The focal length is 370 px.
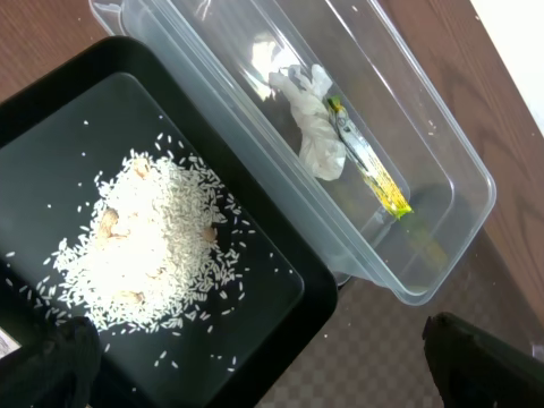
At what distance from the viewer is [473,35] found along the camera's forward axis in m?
0.465

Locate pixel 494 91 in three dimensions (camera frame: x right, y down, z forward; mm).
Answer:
(283, -143, 475)

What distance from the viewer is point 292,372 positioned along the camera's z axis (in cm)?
33.1

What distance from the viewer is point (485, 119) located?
0.465 meters

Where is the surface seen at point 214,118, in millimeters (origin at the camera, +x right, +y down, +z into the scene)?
(-41, -61, 263)

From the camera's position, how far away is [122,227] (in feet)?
0.910

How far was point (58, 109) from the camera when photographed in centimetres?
26.4

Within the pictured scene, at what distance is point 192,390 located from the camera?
0.293 meters

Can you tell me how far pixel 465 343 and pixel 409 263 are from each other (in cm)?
23.1

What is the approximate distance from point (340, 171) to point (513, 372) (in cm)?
26.6

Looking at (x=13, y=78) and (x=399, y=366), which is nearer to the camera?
(x=13, y=78)

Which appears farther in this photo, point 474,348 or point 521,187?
point 521,187

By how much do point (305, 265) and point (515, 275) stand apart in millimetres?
313

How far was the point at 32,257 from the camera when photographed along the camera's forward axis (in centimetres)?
25.2

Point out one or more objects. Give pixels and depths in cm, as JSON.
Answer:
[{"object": "crumbs", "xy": [149, 255], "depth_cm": 28.4}, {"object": "paper scrap", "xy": [307, 118], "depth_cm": 31.8}, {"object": "yellow-green wrapper", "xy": [370, 170], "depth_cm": 33.2}]

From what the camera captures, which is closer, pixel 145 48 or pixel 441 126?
pixel 145 48

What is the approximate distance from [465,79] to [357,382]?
0.371m

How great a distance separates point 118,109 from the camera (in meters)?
0.282
